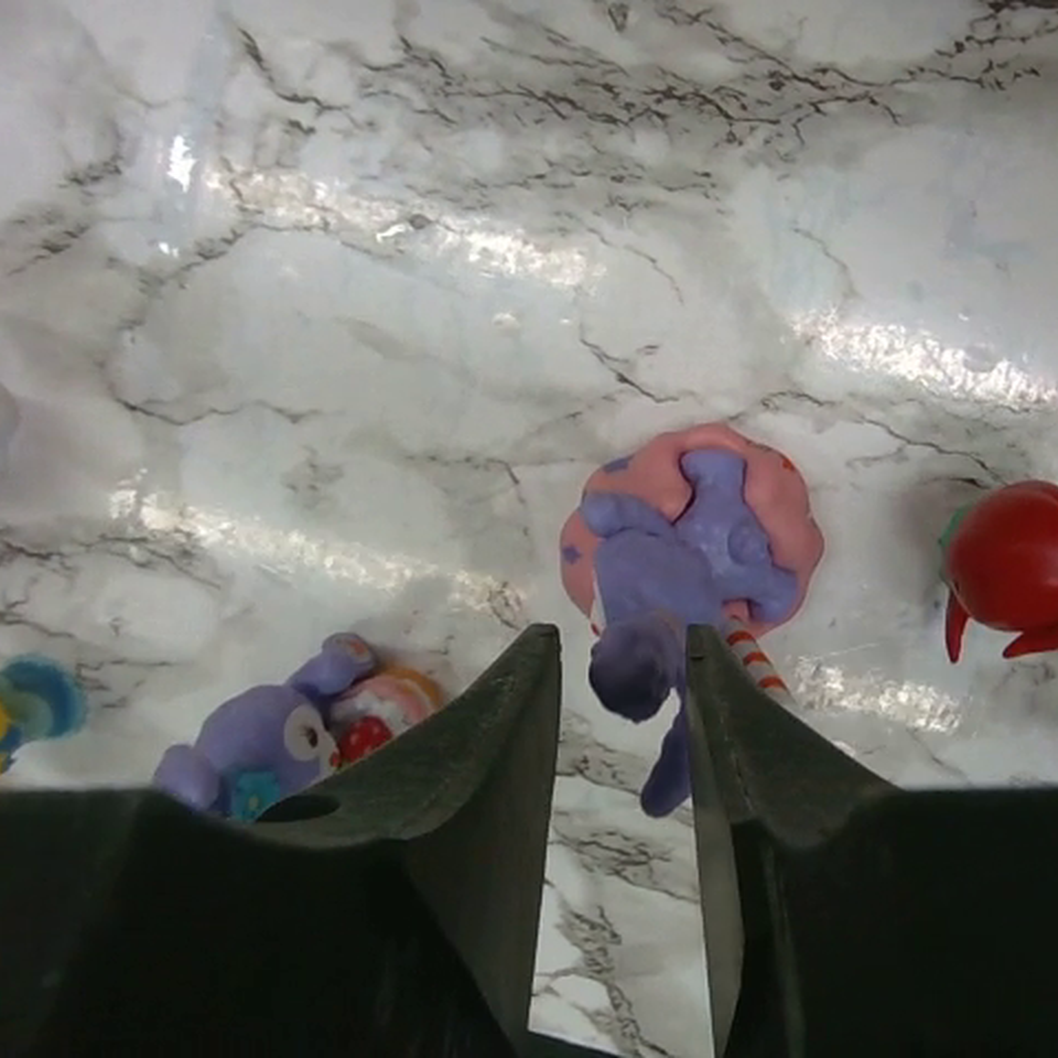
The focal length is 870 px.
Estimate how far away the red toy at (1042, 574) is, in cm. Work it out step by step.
True span ~ 3.7 cm
Edges: (1036, 480), (1047, 650)
Span in the image = sqrt((1047 - 1036)**2 + (650 - 480)**2) = 170 px
Depth = focal length * true span / span in the image = 870 * 3.7 / 170 = 18.9 cm
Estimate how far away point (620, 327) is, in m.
0.222
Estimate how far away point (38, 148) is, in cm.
21.9
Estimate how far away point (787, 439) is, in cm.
22.5
